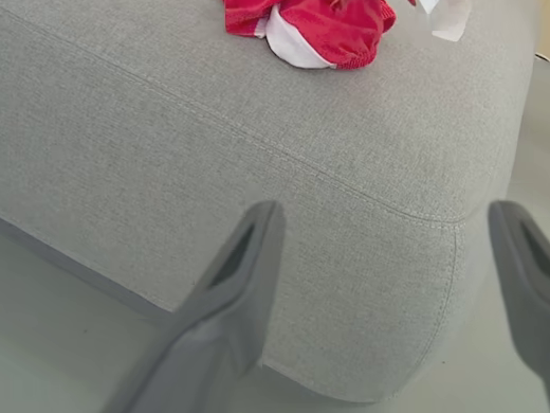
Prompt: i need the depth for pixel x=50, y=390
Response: Approximately 0.575 metres.

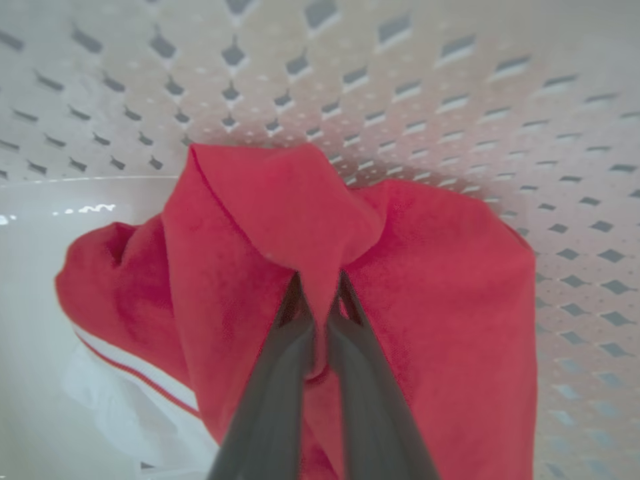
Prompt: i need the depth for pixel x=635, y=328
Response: Approximately 0.098 metres.

